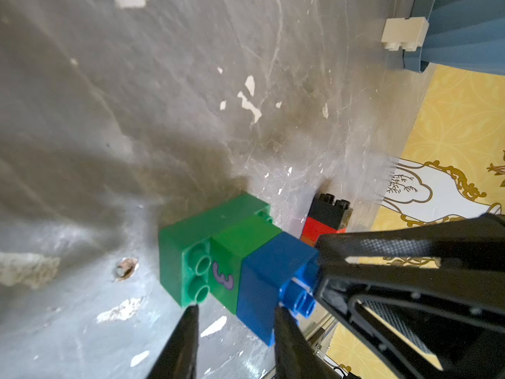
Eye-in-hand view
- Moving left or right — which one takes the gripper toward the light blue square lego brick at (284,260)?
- right
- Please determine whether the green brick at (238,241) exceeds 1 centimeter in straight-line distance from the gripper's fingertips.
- yes
